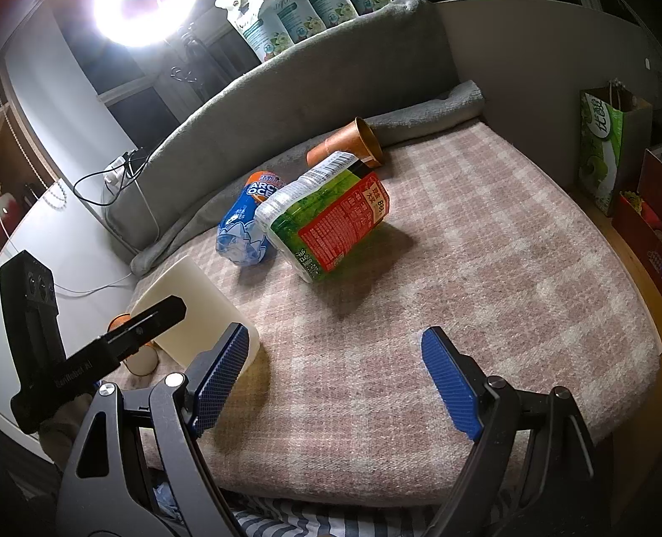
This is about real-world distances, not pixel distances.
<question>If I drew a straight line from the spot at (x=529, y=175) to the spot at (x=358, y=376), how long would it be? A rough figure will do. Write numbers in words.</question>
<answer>Nine inches.</answer>
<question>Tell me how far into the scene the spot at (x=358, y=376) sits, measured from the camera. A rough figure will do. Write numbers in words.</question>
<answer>Seven inches.</answer>
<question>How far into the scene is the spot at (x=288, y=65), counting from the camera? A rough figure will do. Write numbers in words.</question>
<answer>Eleven inches.</answer>
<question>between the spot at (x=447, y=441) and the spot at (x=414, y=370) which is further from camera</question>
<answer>The spot at (x=414, y=370).</answer>
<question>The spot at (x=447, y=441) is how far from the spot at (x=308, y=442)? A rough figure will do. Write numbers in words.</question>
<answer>Four inches.</answer>
